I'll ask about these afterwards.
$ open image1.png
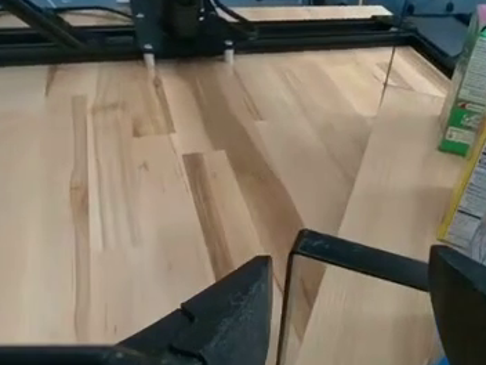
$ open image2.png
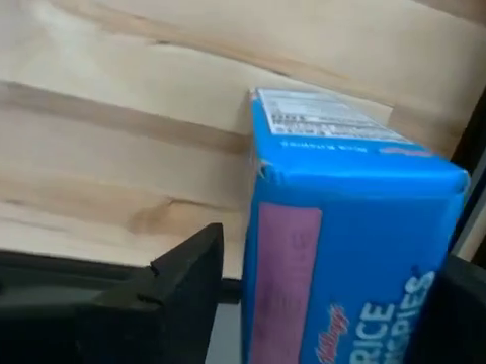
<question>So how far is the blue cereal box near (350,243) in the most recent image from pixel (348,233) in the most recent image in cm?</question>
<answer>0.2 cm</answer>
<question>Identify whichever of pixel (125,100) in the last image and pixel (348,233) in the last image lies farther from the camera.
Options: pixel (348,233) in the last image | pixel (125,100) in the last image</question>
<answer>pixel (125,100) in the last image</answer>
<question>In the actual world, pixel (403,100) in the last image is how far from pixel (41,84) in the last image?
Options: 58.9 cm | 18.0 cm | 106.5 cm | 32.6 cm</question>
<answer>18.0 cm</answer>
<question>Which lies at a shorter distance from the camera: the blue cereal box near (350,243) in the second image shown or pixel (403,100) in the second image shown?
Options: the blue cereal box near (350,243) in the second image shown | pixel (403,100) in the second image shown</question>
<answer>the blue cereal box near (350,243) in the second image shown</answer>
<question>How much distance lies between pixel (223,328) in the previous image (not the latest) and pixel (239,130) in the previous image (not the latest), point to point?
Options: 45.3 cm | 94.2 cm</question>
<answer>45.3 cm</answer>
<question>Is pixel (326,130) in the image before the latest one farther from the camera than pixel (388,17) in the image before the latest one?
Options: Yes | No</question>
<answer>No</answer>
